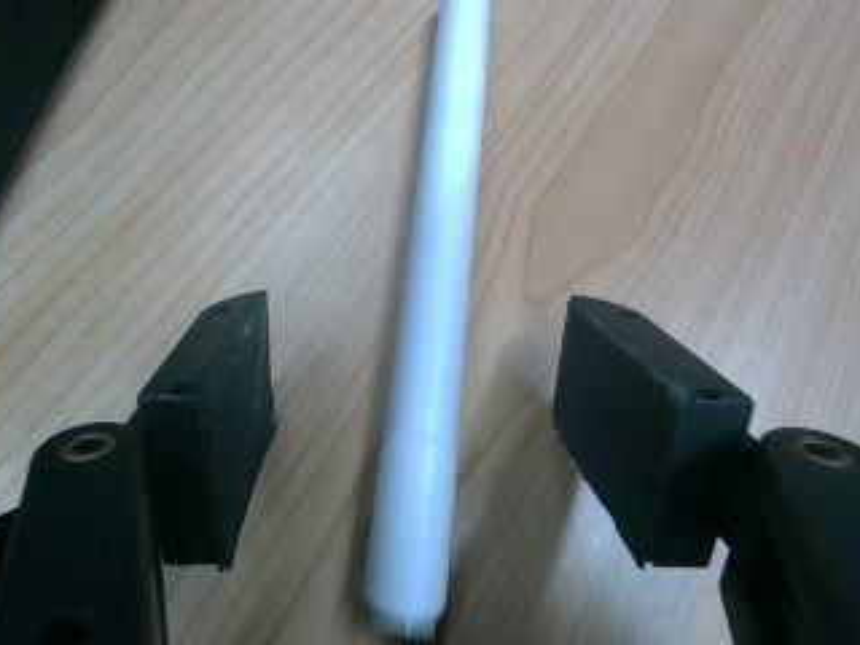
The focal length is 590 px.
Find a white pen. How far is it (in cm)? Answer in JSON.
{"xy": [407, 563], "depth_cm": 9.0}
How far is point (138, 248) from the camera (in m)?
0.12
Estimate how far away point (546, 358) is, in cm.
11.3
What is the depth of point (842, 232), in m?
0.13
